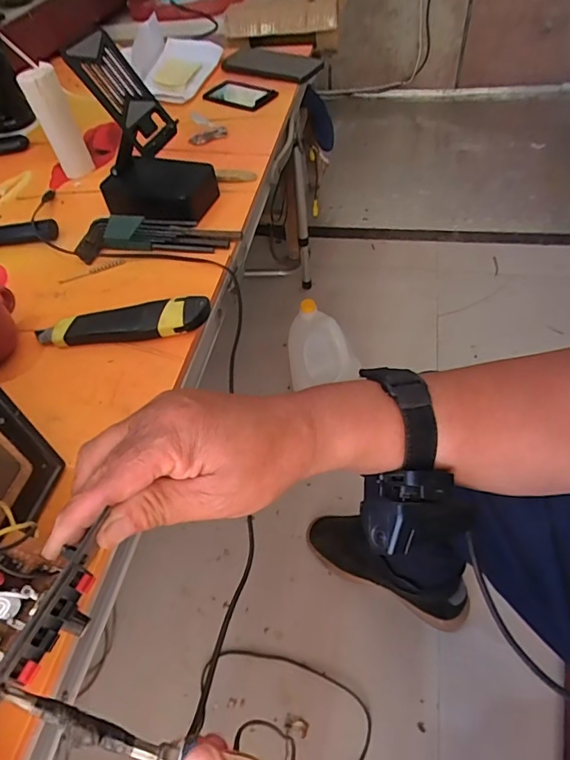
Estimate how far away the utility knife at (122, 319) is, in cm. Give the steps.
Edges: (36, 338), (210, 311)
Real size across the line of sight: about 16.4 cm
Size in pixels = sqrt((210 - 36)^2 + (338 - 311)^2) = 176 px
Focal length: about 480 px
Distance = focal length * real size / size in pixels = 480 * 16.4 / 176 = 44.7 cm
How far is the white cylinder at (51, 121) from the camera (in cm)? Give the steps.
Edges: (32, 68), (84, 176)
Real size across the line of sight: about 15.4 cm
Size in pixels = sqrt((84 - 32)^2 + (176 - 68)^2) = 120 px
Distance = focal length * real size / size in pixels = 480 * 15.4 / 120 = 61.6 cm
